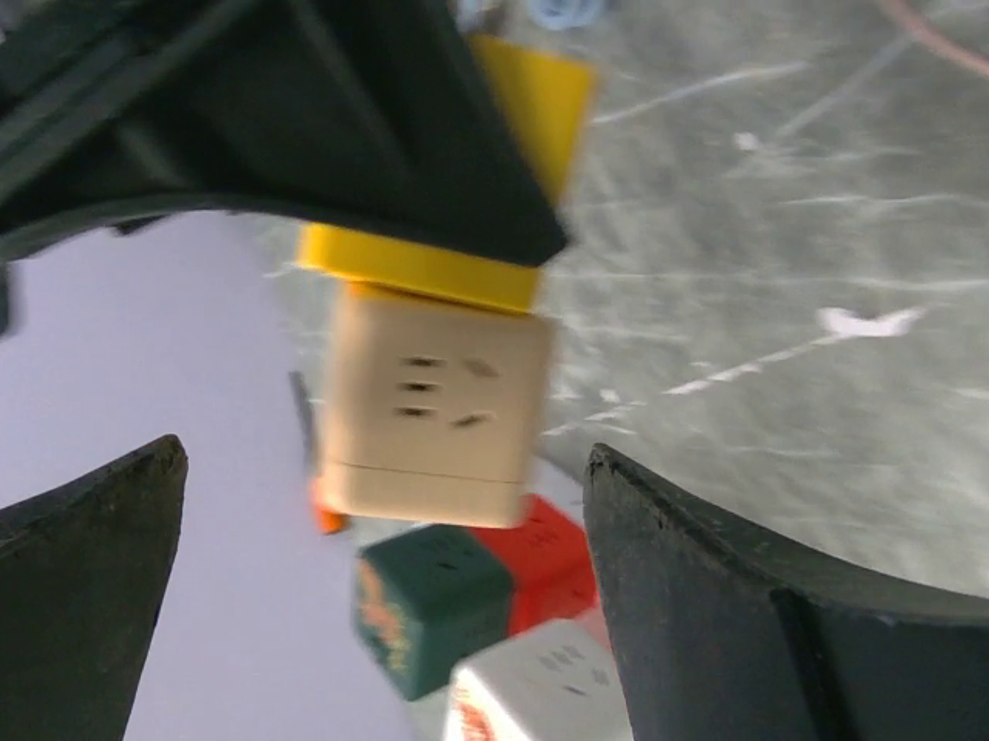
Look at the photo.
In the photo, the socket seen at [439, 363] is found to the right of the gripper.
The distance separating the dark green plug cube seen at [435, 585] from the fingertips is 16 cm.
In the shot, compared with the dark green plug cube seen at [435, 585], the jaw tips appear higher.
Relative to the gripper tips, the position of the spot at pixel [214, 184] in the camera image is higher.
